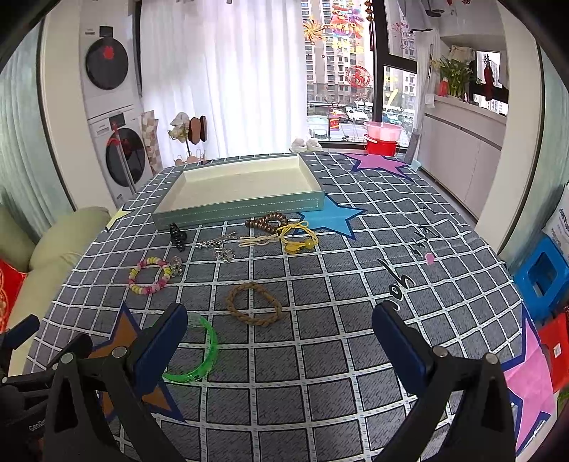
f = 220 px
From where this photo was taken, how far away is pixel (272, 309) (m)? Somewhere near 0.217 meters.
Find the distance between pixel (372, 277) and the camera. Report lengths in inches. 9.4 inches from the camera.
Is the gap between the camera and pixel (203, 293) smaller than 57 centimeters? Yes
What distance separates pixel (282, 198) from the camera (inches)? Close to 13.0 inches.
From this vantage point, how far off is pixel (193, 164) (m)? Roughly 0.595 meters from the viewpoint.
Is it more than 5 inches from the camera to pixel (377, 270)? Yes
